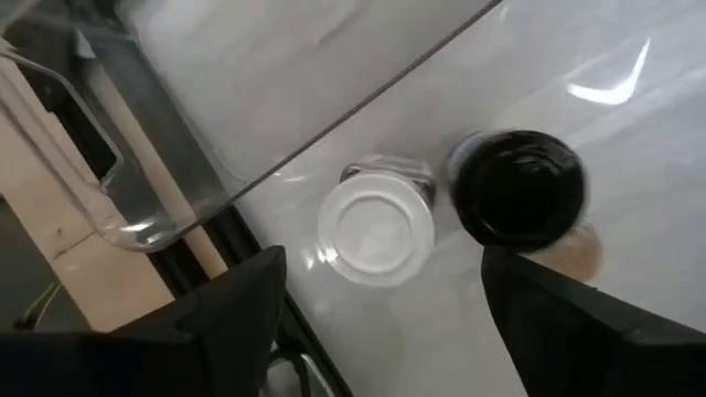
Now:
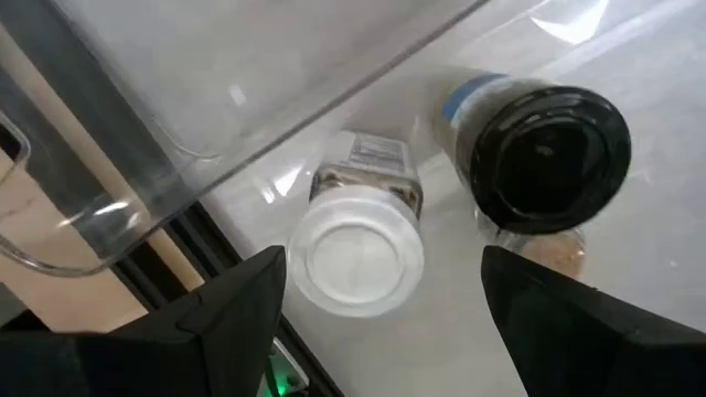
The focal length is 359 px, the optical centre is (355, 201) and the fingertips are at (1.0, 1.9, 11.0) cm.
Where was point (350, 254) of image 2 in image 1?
[369, 223]
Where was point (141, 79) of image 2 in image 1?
[209, 120]
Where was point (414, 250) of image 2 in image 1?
[426, 226]
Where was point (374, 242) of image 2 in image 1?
[391, 213]
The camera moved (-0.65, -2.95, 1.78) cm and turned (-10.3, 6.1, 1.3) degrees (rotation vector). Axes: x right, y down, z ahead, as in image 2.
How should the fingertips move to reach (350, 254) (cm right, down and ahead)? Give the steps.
In image 1: (369, 223)
Lens distortion: small
Corrected for the turn = (369, 223) rotated by (10.3, -6.1, -1.3) degrees = (330, 158)
Shift in y = 158 - 254 = -96 px
Pixels from centre = 158 - 201 = -43 px
Depth = (focal length * move down - pixels from centre * move ahead) / shift = (359 * (-2.95) - (-43) * 1.78) / (-96) = (-1059.05 - (-76.54)) / (-96) = -982.51 / (-96) = 10.2 cm
Right of the camera = (x - centre x) * depth / focal length = (350 - 355) * 10.2 / 359 = -0.1 cm
Down from the camera = (y - centre y) * depth / focal length = (254 - 201) * 10.2 / 359 = 1.5 cm
From the fingertips = (right, down, depth) - fingertips = (-0.1, 1.5, 10.2) - (1.0, 1.9, 11.0) = (-1.1, -0.4, -0.8) cm
If I closed now, would that point be between the fingertips? yes
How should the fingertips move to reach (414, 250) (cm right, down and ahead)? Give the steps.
In image 1: (426, 226)
Lens distortion: small
Corrected for the turn = (426, 226) rotated by (10.3, -6.1, -1.3) degrees = (387, 160)
Shift in y = 160 - 250 = -90 px
Pixels from centre = 160 - 201 = -41 px
Depth = (focal length * move down - pixels from centre * move ahead) / shift = (359 * (-2.95) - (-41) * 1.78) / (-90) = (-1059.05 - (-72.98)) / (-90) = -986.07 / (-90) = 11.0 cm
Right of the camera = (x - centre x) * depth / focal length = (414 - 355) * 11.0 / 359 = 1.8 cm
Down from the camera = (y - centre y) * depth / focal length = (250 - 201) * 11.0 / 359 = 1.5 cm
From the fingertips = (right, down, depth) - fingertips = (1.8, 1.5, 11.0) - (1.0, 1.9, 11.0) = (0.8, -0.4, 0.0) cm
If I closed now, would that point be between the fingertips? yes
